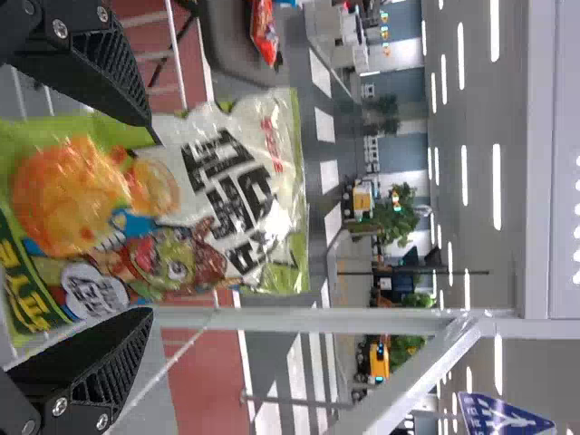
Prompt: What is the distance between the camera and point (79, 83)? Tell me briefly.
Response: Close to 119 mm.

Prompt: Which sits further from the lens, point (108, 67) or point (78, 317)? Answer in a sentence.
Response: It's point (78, 317).

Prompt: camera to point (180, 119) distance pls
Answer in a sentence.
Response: It's 246 mm away.

